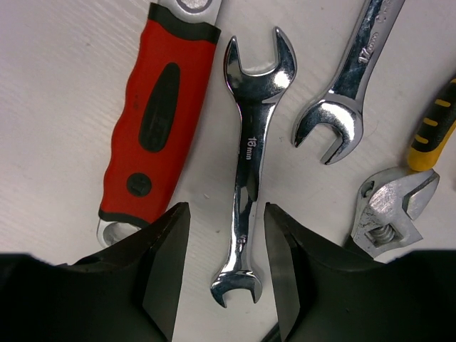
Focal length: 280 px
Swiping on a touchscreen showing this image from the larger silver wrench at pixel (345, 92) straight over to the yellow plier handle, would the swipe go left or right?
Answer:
right
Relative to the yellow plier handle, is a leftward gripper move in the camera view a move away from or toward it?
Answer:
away from
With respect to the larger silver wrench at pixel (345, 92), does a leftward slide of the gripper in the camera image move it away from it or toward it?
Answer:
away from it
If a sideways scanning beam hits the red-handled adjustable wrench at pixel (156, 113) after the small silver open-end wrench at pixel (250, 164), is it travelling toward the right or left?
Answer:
left
